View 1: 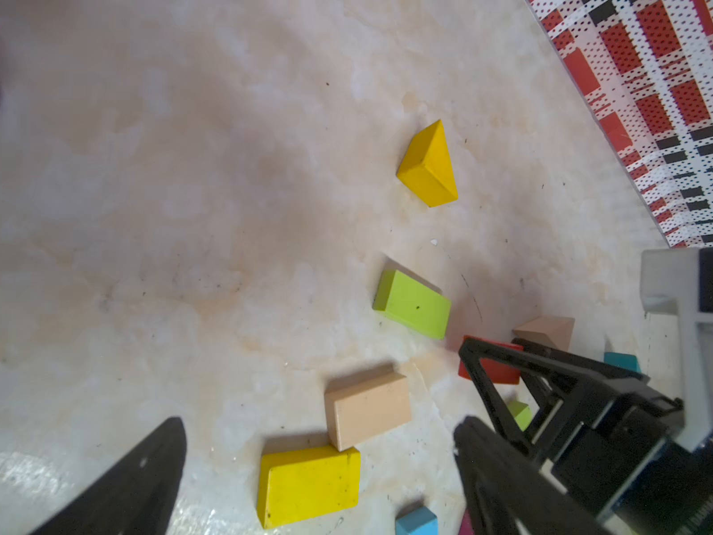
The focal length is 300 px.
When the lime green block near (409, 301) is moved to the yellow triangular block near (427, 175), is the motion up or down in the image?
Up

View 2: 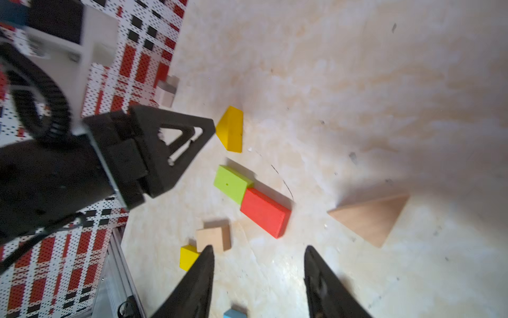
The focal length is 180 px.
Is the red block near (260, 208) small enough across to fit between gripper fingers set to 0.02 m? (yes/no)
No

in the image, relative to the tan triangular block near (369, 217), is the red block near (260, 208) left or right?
Left

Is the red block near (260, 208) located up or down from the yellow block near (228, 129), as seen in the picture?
Down

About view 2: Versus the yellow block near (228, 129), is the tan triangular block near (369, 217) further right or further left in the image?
Right

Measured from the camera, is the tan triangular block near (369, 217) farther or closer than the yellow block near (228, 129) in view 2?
Closer

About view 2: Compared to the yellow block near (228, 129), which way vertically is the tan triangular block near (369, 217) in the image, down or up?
Down

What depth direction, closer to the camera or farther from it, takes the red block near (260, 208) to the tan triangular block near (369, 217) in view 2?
Closer

